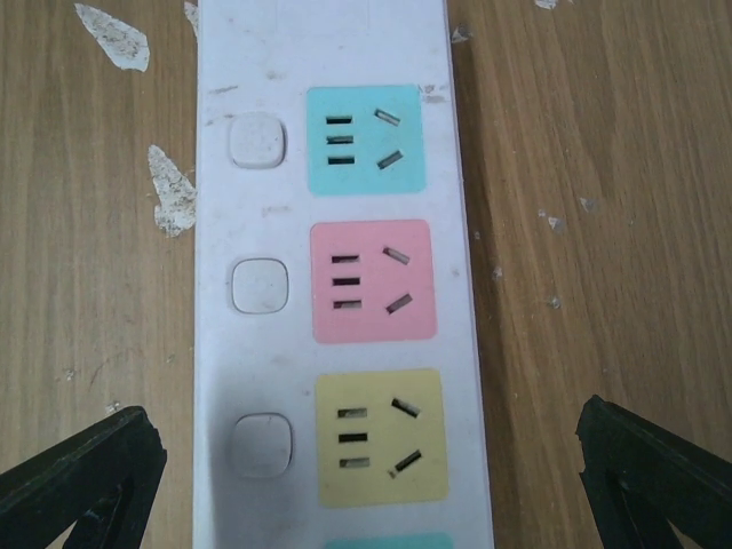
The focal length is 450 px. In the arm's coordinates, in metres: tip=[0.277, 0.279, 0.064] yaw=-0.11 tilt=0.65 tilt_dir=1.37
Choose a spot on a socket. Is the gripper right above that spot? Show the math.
Socket: pixel (343, 275)
Where the gripper would land: (363, 417)
Error right in the picture ≈ -0.005 m
Error up in the picture ≈ 0.038 m
Picture right, in the arm's axes = (cos(yaw), sin(yaw)) = (cos(-0.11), sin(-0.11)) = (0.994, -0.110)
Picture up, in the arm's axes = (-sin(yaw), cos(yaw)) = (0.110, 0.994)
Move = error right × picture right + error up × picture up = -0.005 × (0.994, -0.110) + 0.038 × (0.110, 0.994) = (-0.001, 0.038) m
Target = tip + move = (0.277, 0.279) + (-0.001, 0.038) = (0.276, 0.317) m
Length of the move = √((-0.001)² + 0.038²) = 0.038 m
Lined up (within 0.02 m)? 0.038 ≥ 0.02, so no
